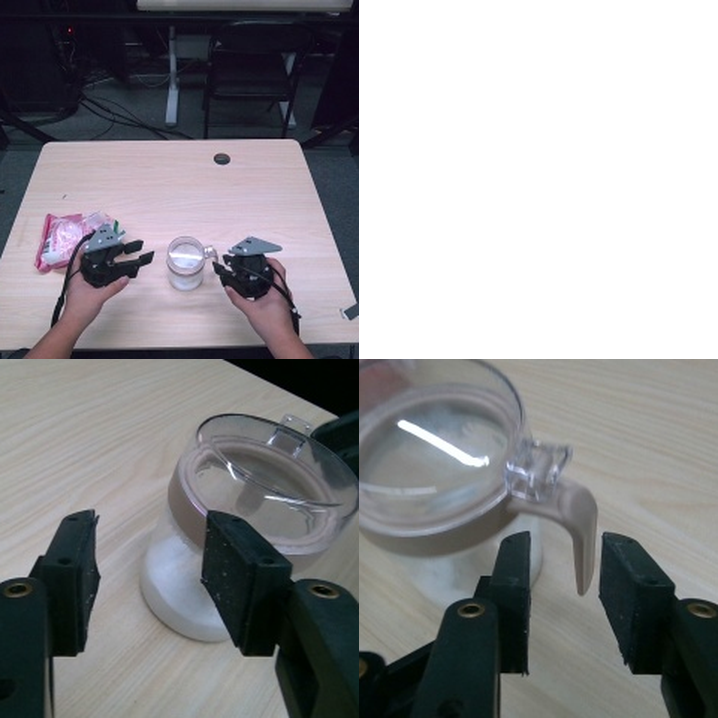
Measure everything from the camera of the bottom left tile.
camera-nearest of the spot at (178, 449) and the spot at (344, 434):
The spot at (344, 434)
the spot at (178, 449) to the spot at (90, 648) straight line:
21.5 centimeters
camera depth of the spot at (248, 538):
9.2 centimeters
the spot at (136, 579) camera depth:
22.1 centimeters
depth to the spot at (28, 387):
33.4 centimeters
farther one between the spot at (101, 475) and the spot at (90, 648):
The spot at (101, 475)
